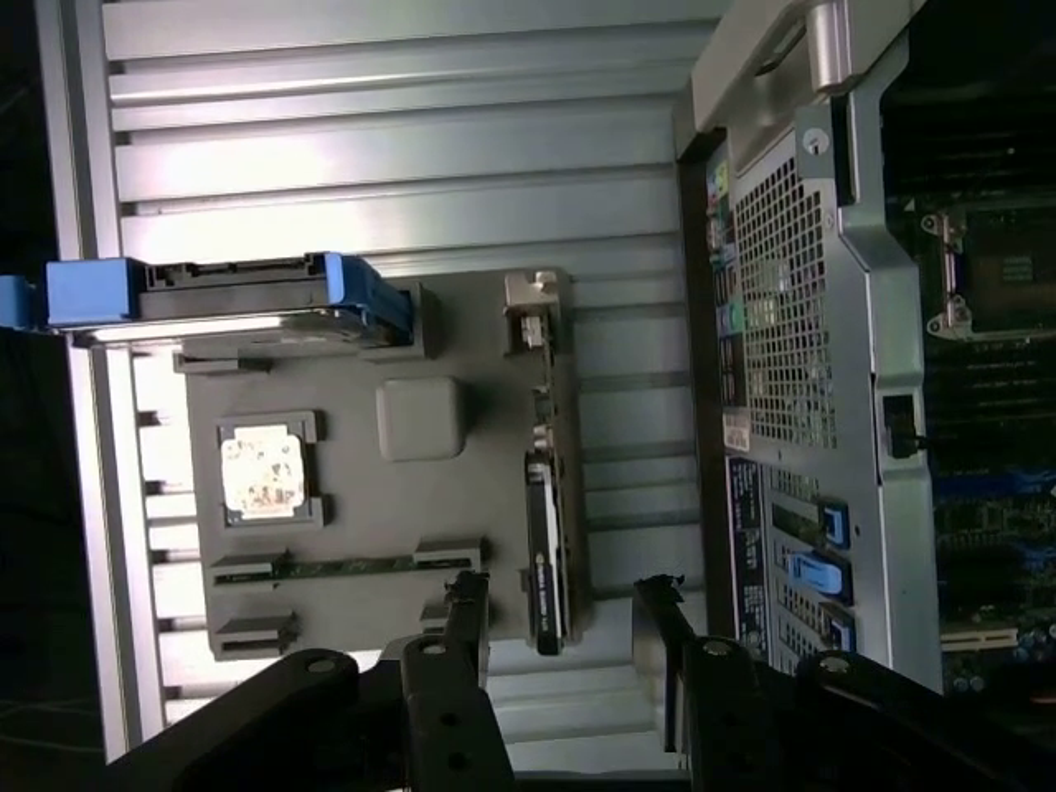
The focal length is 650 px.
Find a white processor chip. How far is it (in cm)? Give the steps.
Location: (261, 461)
Edge pixels: (260, 426), (265, 516)
Span in pixels = sqrt((265 - 260)^2 + (516 - 426)^2) = 90 px
Physical span: about 4.9 cm
Distance = focal length * physical span / span in pixels = 650 * 4.9 / 90 = 35.4 cm
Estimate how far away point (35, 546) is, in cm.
118.5
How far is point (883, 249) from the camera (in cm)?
20.7
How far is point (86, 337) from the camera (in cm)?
22.0
